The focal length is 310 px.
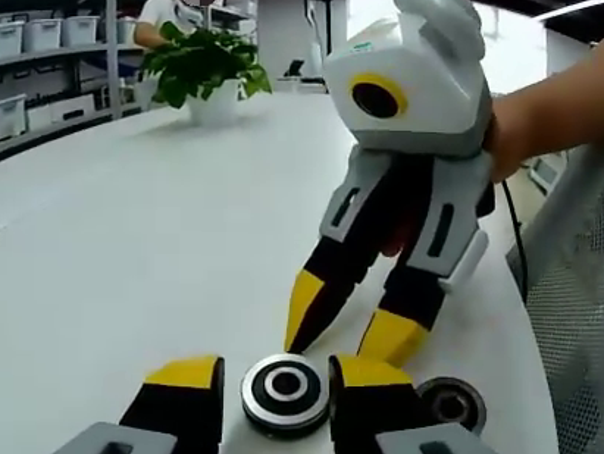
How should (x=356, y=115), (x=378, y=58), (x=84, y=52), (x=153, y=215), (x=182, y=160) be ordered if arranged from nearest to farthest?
(x=378, y=58) < (x=356, y=115) < (x=153, y=215) < (x=182, y=160) < (x=84, y=52)

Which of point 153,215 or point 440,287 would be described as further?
point 153,215

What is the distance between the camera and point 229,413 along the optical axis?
0.430ft

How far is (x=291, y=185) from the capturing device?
397 mm

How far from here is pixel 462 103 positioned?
0.368 ft

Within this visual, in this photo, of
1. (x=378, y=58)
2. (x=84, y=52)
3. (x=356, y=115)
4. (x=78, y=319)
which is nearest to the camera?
(x=378, y=58)

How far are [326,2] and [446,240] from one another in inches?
88.19

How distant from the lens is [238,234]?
0.286 meters

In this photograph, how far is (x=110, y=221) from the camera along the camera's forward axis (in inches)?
11.92

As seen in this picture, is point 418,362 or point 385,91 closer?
point 385,91

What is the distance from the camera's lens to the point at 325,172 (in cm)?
44.4

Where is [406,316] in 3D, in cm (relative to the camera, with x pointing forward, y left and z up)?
(12.7, -4.6, -3.9)

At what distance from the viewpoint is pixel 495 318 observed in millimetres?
188

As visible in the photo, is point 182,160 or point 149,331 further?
point 182,160

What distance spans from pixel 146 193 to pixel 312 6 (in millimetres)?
2021

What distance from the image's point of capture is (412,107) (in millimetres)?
123

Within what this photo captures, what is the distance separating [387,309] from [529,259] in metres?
0.200

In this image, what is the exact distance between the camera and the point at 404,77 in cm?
11.2

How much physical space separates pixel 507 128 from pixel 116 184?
477 millimetres

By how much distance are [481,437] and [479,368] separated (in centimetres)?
4.8

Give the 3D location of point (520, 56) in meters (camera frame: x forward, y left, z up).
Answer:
(3.725, -3.784, 2.839)

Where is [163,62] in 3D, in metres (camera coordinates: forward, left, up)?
(0.642, 0.342, 0.409)

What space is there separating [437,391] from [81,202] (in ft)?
1.456
